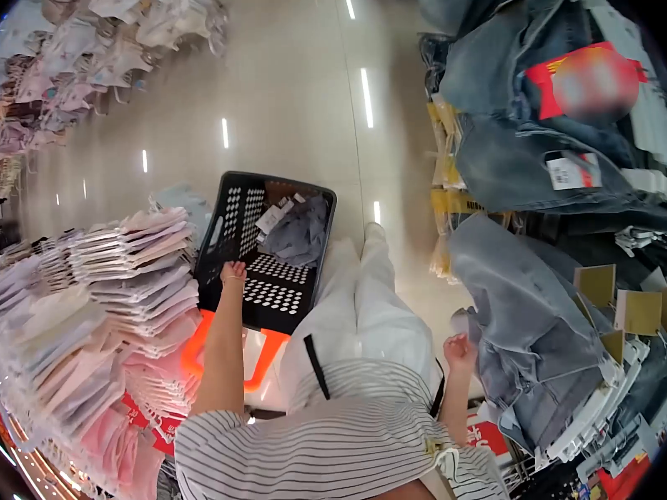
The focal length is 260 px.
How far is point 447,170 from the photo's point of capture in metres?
1.016

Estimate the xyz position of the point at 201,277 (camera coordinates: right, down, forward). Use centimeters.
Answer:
(-40.8, 8.6, 71.5)

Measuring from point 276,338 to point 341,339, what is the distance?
0.247 meters

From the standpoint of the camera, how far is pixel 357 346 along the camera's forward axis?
0.516 meters

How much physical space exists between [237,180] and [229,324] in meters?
0.571

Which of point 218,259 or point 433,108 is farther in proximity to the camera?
point 433,108

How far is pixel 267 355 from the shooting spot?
2.024 feet

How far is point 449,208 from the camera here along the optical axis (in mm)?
1058

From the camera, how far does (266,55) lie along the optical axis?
3.291 ft

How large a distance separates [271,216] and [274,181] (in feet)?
0.514

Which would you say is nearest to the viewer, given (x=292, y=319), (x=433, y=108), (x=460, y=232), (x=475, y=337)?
(x=475, y=337)

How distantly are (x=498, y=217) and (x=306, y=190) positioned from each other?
2.971ft

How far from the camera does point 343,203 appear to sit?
47.89 inches

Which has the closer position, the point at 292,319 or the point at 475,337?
the point at 475,337

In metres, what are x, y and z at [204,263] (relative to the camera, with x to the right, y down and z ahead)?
(-0.404, 0.043, 0.730)

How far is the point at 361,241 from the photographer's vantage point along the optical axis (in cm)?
127.6

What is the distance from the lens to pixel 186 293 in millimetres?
562

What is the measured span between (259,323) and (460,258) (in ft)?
2.038

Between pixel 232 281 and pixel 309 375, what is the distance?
0.278m

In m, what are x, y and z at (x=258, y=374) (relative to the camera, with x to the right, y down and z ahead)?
(-0.184, 0.311, 0.563)

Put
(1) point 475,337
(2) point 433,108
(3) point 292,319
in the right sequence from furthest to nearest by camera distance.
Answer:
(2) point 433,108 → (3) point 292,319 → (1) point 475,337

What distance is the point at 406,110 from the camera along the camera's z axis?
1057 millimetres
